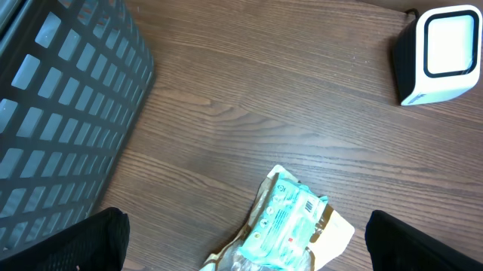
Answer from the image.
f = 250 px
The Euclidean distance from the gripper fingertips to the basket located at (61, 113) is 22cm.
